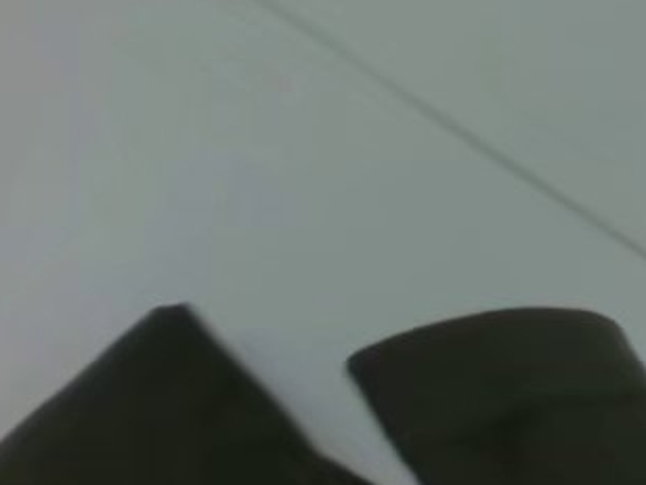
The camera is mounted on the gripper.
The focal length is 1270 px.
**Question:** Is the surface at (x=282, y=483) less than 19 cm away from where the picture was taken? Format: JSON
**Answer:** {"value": false}

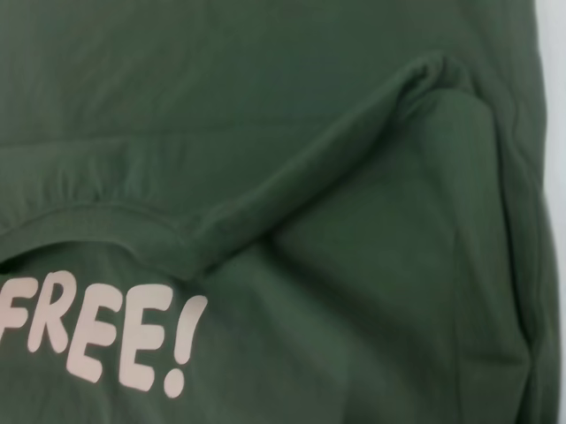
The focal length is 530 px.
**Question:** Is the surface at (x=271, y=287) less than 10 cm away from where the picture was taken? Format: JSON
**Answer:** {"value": false}

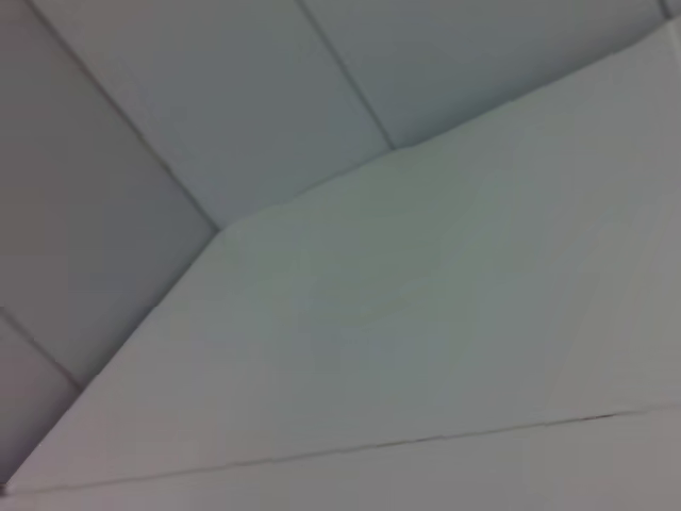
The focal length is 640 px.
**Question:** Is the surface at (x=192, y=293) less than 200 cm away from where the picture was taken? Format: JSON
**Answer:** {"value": true}

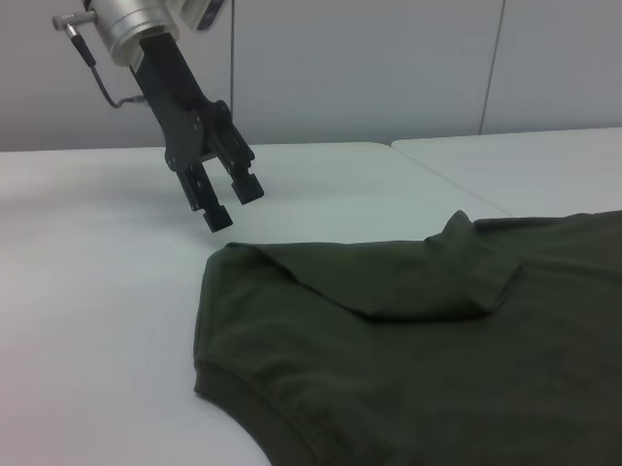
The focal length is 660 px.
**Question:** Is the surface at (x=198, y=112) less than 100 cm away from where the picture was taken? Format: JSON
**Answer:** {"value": true}

